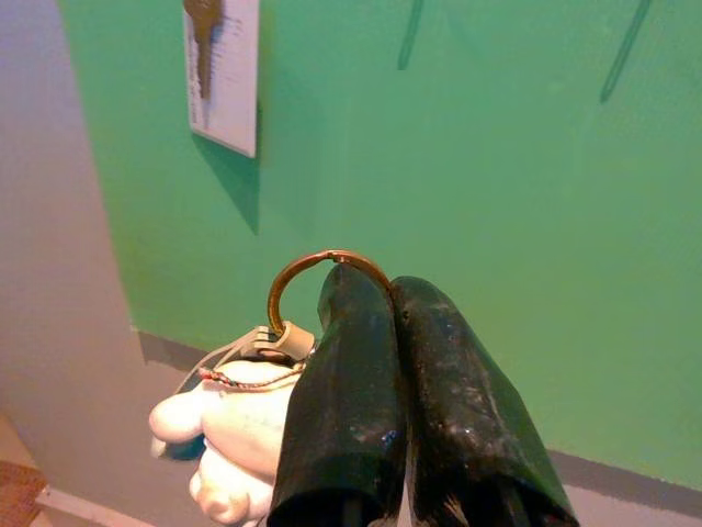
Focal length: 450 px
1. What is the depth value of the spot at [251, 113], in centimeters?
23.3 cm
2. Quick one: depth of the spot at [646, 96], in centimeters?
21.0 cm
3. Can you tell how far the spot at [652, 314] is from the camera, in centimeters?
26.7 cm
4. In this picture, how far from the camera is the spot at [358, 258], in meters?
0.110 m
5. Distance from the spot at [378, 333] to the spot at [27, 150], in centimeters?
34.3 cm
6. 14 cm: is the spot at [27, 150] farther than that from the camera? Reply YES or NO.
YES
